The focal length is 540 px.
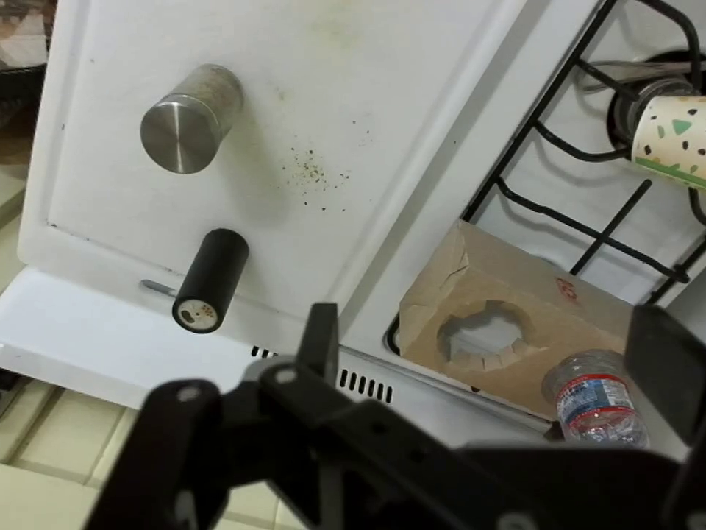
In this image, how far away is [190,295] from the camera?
1.319ft

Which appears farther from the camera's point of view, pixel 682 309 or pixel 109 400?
pixel 682 309

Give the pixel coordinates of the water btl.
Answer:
(596, 404)

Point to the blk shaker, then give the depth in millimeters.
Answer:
[214, 272], 425 millimeters

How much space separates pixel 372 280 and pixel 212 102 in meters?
0.258

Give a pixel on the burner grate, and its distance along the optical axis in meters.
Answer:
(602, 238), 0.491 meters

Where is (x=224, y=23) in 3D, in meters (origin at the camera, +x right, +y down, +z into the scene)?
(-0.089, -0.168, 0.381)

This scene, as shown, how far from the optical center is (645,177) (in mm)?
497

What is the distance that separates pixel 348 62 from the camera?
39.2 cm

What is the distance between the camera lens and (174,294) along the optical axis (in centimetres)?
51.8

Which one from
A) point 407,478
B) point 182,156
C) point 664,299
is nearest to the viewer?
point 407,478

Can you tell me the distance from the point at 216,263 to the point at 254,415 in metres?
0.336

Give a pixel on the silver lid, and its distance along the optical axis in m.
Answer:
(177,137), 0.327 m

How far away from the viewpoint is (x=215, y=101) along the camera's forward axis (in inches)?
13.65

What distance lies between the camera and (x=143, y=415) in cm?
10.3

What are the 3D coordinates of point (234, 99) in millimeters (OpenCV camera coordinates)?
(-83, -116, 385)

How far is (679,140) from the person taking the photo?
0.397 meters

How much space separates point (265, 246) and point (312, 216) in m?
0.053

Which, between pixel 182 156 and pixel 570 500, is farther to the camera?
pixel 182 156

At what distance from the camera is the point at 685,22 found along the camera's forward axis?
0.406 meters

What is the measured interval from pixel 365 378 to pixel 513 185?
0.866 ft

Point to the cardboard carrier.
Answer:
(543, 316)
